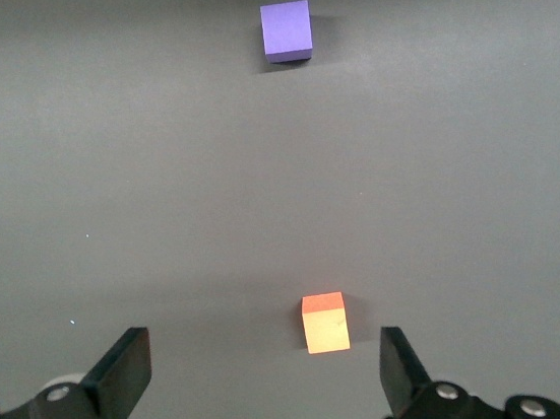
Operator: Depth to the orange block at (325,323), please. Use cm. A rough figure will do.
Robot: around 58 centimetres
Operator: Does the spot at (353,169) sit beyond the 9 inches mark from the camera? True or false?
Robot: true
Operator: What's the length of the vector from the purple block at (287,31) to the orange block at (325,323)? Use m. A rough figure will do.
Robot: around 0.41 metres
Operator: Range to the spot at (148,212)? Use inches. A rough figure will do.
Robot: around 24 inches
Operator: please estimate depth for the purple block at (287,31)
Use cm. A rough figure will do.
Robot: around 51 centimetres
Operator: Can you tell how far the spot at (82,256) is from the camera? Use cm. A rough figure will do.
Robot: around 63 centimetres
